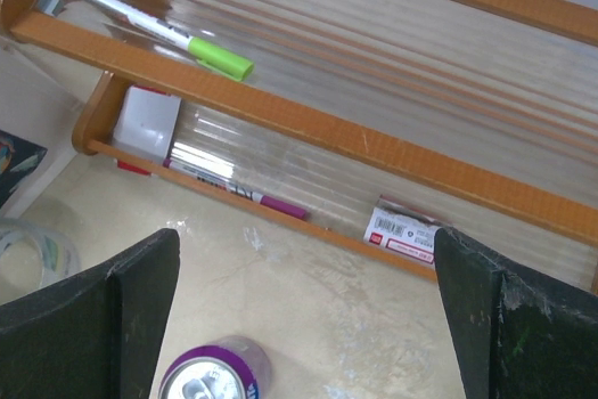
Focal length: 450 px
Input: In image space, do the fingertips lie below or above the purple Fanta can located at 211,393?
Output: The fingertips appear above the purple Fanta can located at 211,393 in the picture.
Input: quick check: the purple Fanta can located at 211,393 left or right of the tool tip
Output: I'm going with left.
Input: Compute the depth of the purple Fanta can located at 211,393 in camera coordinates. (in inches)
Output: The purple Fanta can located at 211,393 sits about 11.0 inches away.
